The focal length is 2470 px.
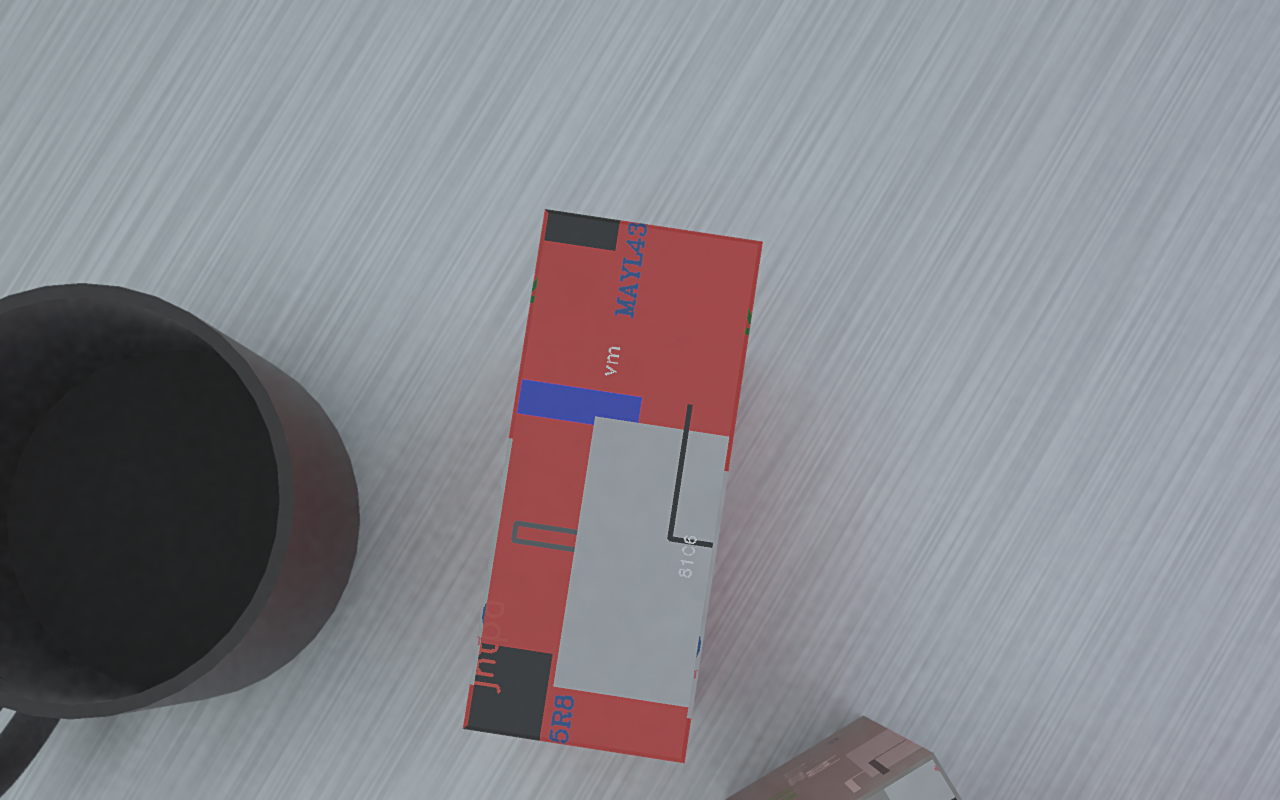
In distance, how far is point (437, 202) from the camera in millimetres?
613

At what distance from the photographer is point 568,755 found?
60.1 cm

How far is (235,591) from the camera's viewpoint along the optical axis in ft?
1.974

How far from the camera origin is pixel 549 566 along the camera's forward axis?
0.426 m

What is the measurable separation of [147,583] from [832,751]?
0.174 metres

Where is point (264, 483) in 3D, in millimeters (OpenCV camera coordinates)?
(-92, 20, 604)

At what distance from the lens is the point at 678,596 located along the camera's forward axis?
425 mm

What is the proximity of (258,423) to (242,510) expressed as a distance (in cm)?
2.2

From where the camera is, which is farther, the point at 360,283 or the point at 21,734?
the point at 360,283

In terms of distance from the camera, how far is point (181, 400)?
1.988ft

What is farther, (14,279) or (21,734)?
(14,279)

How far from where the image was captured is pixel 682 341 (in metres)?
0.429

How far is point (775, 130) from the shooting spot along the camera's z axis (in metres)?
0.614

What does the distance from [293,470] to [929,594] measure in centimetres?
17.6

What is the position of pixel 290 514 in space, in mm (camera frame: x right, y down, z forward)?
(-71, 23, 502)

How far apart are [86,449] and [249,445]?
4.0 centimetres
